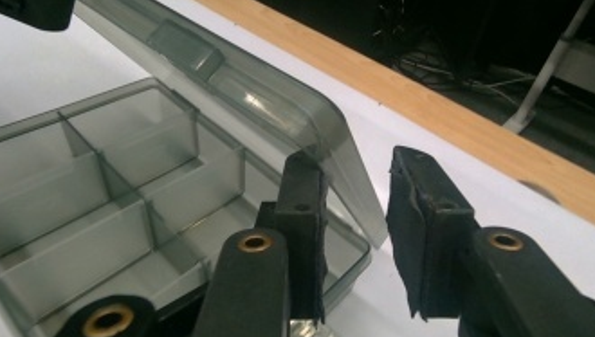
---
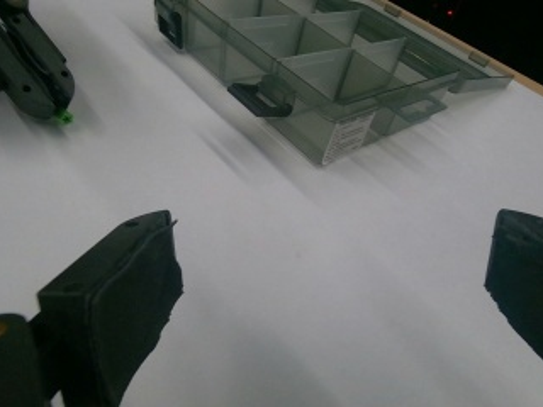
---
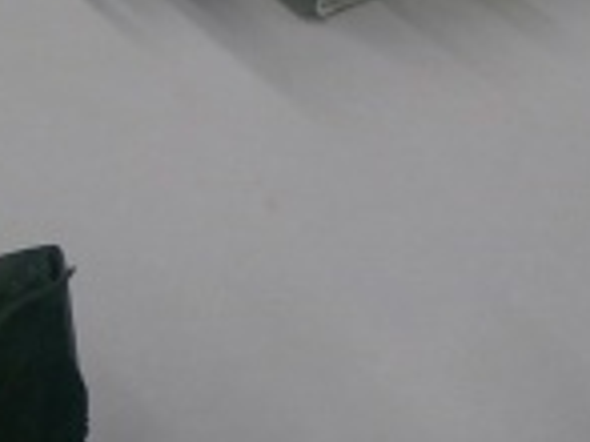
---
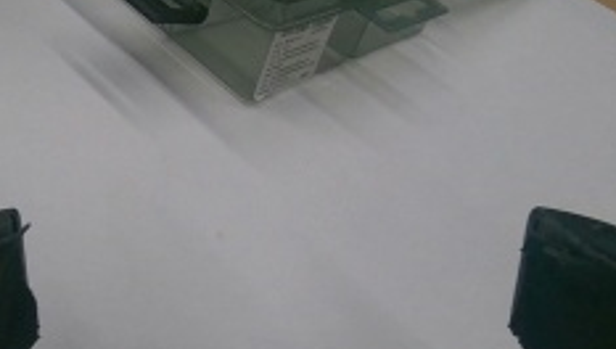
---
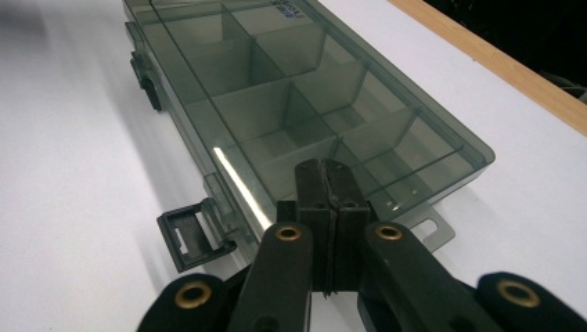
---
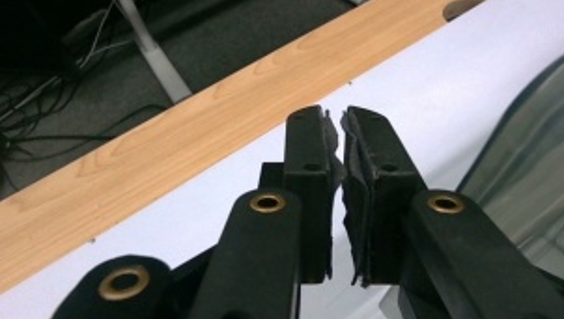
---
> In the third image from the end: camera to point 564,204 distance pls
0.232 metres.
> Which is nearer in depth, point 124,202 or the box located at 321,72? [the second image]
Point 124,202.
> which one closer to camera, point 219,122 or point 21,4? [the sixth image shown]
Point 219,122.
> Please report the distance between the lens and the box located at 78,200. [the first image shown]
0.232 metres.
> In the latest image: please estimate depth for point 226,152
0.307 metres.
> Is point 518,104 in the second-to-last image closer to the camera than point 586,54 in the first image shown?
Yes.
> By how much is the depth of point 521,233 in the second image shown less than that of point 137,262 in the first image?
0.146 metres.
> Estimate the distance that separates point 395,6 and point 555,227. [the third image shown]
0.079 metres.
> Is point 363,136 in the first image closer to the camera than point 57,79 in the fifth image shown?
No.
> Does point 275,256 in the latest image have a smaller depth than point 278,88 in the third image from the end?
Yes.
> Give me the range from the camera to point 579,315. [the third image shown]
0.169 metres.
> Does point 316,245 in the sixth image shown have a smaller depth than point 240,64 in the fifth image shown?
Yes.
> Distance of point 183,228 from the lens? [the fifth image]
0.127 metres.
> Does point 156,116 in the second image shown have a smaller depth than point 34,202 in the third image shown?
No.
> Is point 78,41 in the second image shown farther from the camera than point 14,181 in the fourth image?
Yes.
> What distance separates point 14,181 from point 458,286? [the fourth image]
0.136 metres.
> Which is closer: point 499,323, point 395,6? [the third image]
Point 499,323.
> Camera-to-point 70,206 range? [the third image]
0.162 metres.
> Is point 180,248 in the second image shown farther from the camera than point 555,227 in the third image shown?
No.
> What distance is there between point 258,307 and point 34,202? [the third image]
0.044 metres.
